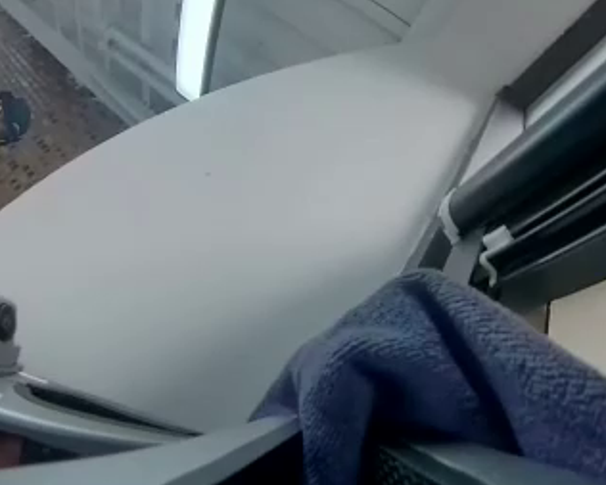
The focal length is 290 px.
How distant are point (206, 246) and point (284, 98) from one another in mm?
223

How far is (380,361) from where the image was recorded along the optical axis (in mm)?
74

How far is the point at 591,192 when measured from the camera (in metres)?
0.111

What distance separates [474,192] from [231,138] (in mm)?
221

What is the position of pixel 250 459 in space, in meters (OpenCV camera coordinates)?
(-0.015, 0.055, 0.062)

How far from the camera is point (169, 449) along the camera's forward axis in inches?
2.40

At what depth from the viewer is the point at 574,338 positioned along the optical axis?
134 mm

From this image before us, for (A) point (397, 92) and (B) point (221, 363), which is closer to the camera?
(B) point (221, 363)

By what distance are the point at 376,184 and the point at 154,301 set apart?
0.814ft

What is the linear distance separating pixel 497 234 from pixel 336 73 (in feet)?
1.226

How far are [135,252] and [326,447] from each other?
0.184 meters

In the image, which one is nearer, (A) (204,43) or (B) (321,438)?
(B) (321,438)

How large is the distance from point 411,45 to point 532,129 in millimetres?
719

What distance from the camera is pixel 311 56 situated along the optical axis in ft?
4.457

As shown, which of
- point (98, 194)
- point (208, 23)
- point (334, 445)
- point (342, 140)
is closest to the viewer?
point (334, 445)

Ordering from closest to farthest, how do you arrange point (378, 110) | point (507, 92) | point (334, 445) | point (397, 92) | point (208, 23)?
point (334, 445), point (378, 110), point (397, 92), point (507, 92), point (208, 23)

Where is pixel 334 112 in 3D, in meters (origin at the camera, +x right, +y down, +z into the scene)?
(0.039, -0.169, 0.363)

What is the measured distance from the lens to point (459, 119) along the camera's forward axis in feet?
1.710

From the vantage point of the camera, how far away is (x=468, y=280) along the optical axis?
6.16 inches

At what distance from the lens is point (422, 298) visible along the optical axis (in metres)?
0.085

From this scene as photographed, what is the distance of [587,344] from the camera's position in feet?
0.400

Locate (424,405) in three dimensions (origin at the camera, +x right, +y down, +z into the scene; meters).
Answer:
(0.036, 0.049, 0.074)

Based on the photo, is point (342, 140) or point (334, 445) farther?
point (342, 140)
